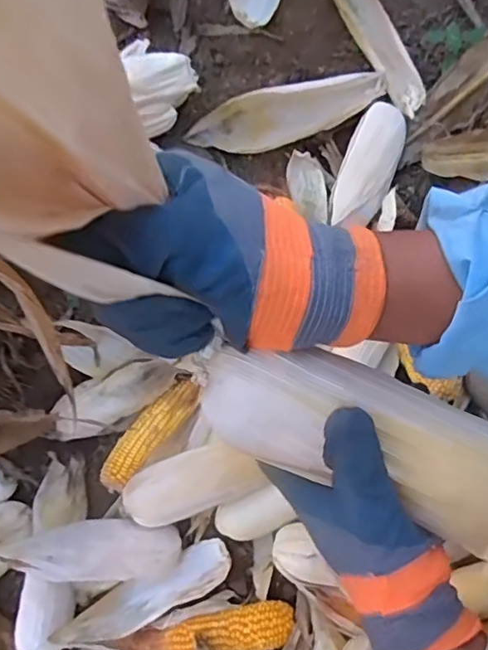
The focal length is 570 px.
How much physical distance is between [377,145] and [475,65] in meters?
0.17

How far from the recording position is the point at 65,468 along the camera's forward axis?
71.4 cm

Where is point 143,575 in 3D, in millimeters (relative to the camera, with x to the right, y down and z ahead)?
(-108, 286, 640)

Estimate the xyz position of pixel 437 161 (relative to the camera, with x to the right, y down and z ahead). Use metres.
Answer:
(0.265, -0.216, 0.761)

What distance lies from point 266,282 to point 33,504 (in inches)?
22.96

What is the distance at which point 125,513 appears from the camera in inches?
25.70

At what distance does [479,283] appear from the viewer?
238 millimetres

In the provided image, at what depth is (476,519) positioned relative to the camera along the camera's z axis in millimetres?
276

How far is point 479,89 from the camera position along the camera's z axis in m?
0.78

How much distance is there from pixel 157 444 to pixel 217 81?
0.51 metres

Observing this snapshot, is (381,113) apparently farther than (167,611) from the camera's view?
Yes

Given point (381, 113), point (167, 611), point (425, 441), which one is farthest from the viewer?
point (381, 113)

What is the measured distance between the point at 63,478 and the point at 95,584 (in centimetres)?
13.1

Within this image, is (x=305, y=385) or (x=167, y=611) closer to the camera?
(x=305, y=385)

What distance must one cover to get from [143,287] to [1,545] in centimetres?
53.2

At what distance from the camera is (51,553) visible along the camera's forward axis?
2.025ft

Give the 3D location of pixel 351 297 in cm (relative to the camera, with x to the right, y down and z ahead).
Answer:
(4.8, -1.1, 24.5)

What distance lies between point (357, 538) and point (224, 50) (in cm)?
74.0

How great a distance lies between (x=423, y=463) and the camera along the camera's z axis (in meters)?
0.28

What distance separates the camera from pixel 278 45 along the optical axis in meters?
0.84

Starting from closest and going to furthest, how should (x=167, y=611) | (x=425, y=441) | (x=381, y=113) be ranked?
(x=425, y=441)
(x=167, y=611)
(x=381, y=113)

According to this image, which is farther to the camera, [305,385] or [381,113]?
[381,113]

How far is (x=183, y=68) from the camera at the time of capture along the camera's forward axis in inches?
28.41
